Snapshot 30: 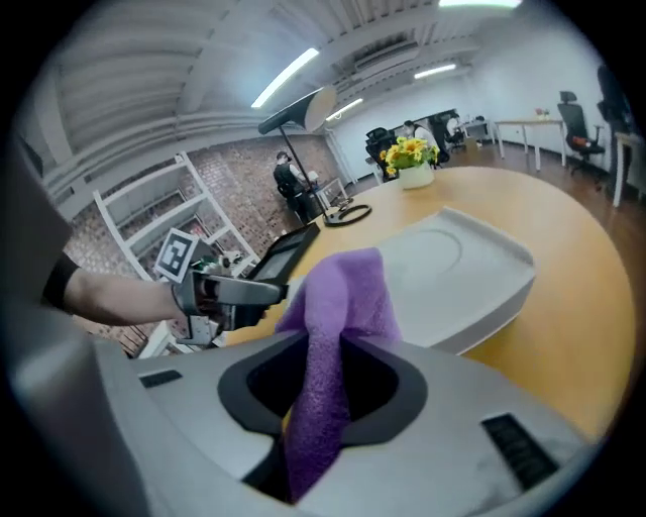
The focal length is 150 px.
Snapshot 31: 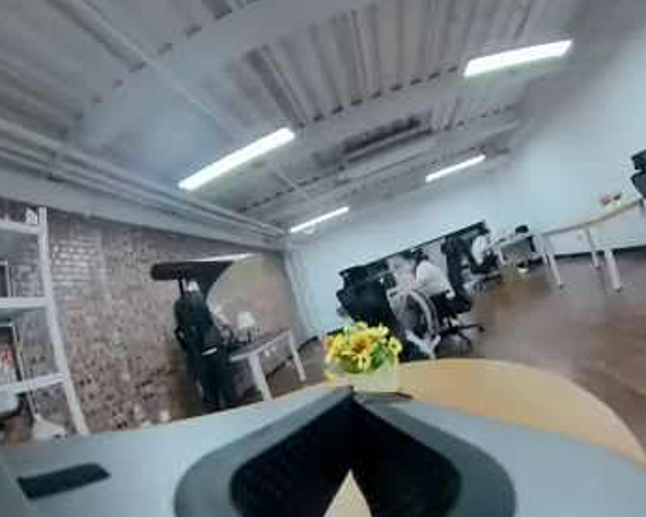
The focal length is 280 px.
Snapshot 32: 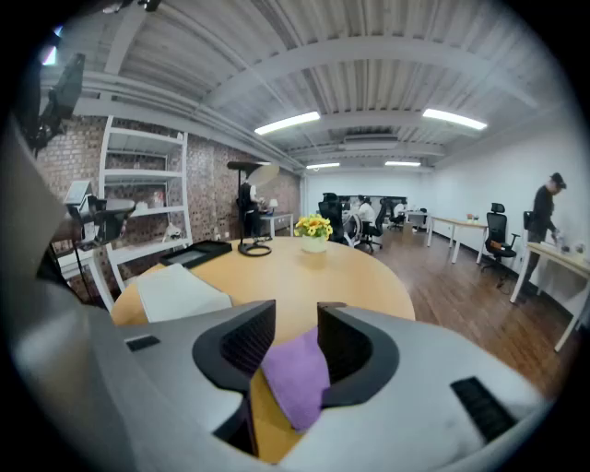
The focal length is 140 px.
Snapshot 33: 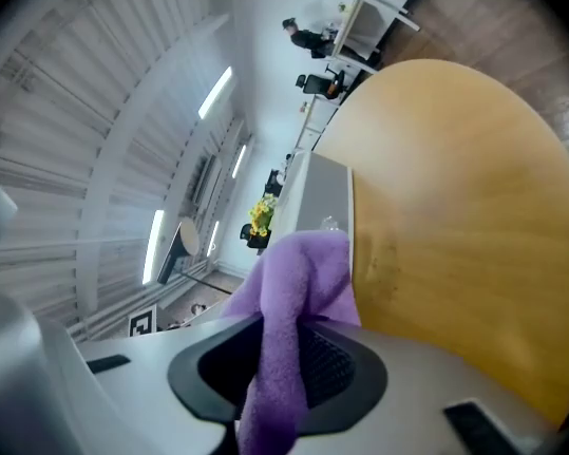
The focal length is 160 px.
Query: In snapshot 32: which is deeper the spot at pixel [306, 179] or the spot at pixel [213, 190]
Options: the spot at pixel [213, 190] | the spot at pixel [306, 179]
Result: the spot at pixel [306, 179]
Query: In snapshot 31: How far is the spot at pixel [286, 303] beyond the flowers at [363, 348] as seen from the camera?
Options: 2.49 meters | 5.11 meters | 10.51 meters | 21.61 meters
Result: 5.11 meters
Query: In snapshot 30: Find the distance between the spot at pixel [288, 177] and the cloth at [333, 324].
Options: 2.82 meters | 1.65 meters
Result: 2.82 meters
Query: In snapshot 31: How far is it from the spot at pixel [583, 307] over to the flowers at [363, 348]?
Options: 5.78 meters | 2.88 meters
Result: 2.88 meters
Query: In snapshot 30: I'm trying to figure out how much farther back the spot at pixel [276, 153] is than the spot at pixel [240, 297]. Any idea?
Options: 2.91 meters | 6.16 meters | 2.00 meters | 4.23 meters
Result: 2.91 meters
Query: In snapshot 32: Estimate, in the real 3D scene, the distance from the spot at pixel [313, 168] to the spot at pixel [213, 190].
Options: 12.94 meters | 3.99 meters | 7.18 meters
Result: 3.99 meters
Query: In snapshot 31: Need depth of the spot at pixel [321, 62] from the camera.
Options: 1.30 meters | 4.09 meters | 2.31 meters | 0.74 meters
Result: 2.31 meters
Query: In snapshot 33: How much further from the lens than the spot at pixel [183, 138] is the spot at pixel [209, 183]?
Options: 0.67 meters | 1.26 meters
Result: 1.26 meters
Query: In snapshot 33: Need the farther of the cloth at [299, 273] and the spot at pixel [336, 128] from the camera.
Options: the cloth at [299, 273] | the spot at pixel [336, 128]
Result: the spot at pixel [336, 128]
